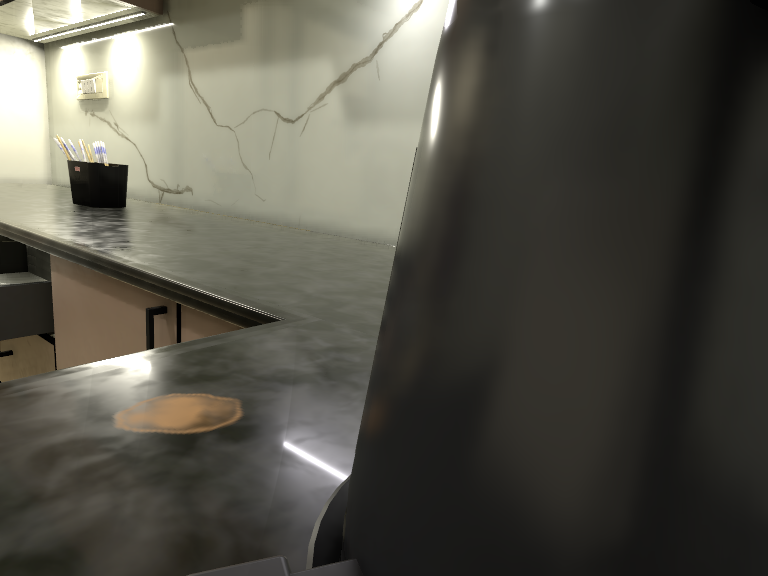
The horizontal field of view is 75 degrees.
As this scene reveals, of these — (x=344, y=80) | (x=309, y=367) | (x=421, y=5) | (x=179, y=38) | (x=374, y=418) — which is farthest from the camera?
(x=179, y=38)

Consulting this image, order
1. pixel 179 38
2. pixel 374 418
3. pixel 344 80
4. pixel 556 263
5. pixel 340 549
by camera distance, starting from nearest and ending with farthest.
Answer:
pixel 556 263 < pixel 374 418 < pixel 340 549 < pixel 344 80 < pixel 179 38

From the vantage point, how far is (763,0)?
81mm

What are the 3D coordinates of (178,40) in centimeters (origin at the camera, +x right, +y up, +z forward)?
(-66.4, 80.0, 160.2)

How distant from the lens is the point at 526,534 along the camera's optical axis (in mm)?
102

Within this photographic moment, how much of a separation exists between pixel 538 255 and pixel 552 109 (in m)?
0.03

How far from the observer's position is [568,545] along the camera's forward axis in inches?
3.87

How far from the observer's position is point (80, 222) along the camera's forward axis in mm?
1124

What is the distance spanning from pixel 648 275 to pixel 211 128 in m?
1.65

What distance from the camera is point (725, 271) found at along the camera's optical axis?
87 mm

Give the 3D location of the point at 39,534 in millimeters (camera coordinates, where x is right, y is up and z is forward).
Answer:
(-138, -99, 199)

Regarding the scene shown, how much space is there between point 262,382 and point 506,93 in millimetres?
299

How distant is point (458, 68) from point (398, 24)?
1.11m

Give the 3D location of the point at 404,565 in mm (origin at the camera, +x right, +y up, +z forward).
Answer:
(5, -69, 123)

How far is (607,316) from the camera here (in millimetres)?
93

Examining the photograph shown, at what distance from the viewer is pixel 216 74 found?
4.935 feet

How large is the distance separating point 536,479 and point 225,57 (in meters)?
1.63

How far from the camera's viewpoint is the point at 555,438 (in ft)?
0.32

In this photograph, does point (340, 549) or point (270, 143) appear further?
point (270, 143)

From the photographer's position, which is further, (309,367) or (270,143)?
(270,143)

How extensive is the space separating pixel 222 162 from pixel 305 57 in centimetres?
44.7

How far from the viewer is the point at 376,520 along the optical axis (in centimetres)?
13.5

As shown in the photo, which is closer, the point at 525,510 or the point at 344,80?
the point at 525,510
